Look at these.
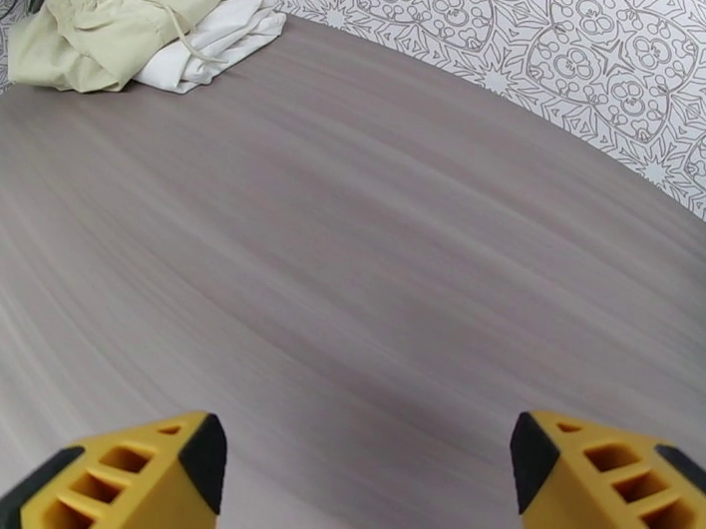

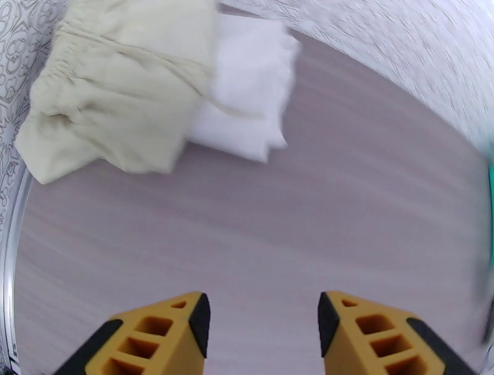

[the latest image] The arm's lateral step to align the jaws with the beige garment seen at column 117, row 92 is 12.7 centimeters to the left.
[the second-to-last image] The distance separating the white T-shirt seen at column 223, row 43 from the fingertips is 44.8 centimeters.
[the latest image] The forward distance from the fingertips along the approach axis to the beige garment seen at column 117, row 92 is 15.9 centimeters.
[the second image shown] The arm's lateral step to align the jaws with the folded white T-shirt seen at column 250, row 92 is 0.7 centimeters to the left.
